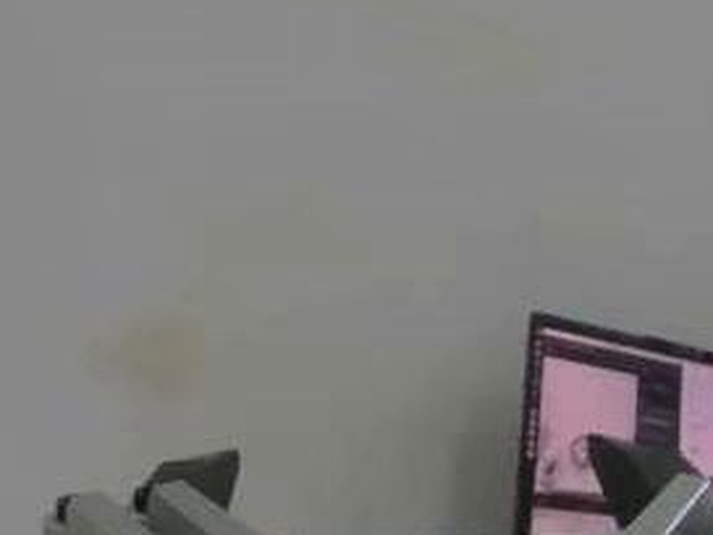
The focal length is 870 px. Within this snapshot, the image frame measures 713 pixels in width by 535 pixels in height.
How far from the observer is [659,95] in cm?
93.9

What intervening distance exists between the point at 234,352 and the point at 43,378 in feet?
0.503

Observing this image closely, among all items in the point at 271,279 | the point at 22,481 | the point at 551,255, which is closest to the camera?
the point at 22,481

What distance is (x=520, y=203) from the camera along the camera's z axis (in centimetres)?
85.8

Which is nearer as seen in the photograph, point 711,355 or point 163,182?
point 163,182

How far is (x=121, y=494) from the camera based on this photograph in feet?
2.273

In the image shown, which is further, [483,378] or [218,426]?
[483,378]

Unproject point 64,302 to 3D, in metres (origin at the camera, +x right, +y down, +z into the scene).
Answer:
(-0.232, 0.028, 0.692)

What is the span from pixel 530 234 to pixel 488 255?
0.053 metres

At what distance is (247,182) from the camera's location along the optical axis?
2.485 feet

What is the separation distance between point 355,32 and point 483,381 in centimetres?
35.1

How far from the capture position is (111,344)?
70.3cm

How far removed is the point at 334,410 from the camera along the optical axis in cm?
76.6

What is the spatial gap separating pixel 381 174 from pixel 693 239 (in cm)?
37.6

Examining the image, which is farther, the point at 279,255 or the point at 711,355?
the point at 711,355

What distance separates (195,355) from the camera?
0.726 metres

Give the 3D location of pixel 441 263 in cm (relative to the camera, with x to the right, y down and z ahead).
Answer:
(8.1, -0.4, 81.9)

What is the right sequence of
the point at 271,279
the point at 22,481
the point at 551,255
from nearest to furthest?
the point at 22,481, the point at 271,279, the point at 551,255

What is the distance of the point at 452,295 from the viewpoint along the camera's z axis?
821mm

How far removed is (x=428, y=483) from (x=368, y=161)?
0.988ft

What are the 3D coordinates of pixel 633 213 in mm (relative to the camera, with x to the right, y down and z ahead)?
(294, -57, 910)

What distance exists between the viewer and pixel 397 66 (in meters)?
0.822

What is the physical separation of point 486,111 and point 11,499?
21.53 inches
